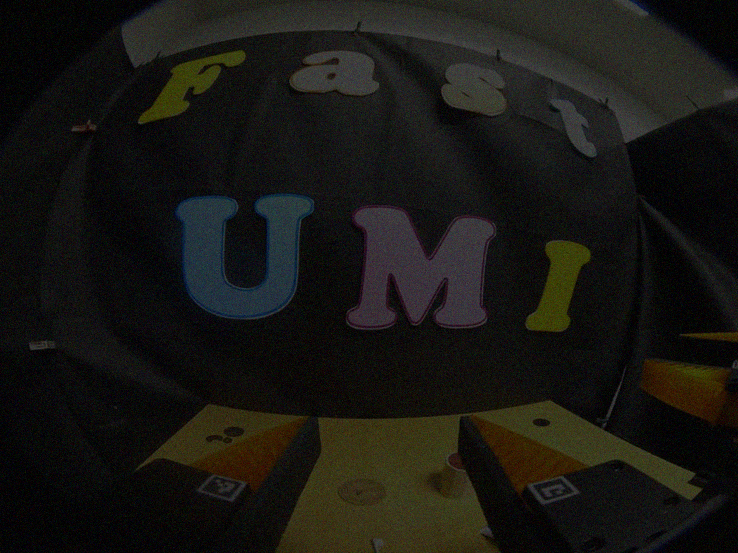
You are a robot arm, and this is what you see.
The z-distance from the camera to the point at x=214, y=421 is 0.60 metres.
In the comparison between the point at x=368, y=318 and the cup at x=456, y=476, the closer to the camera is the cup at x=456, y=476.
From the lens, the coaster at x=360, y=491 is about 0.40 metres away.
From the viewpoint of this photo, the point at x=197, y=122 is 0.56 metres away.
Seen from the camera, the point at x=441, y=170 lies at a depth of 0.66 metres.
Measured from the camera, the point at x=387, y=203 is 0.65 metres away.
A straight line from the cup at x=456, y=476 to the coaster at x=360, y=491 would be 0.19 metres long.
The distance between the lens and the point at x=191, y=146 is 0.56 metres.
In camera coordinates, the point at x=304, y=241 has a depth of 0.63 metres.
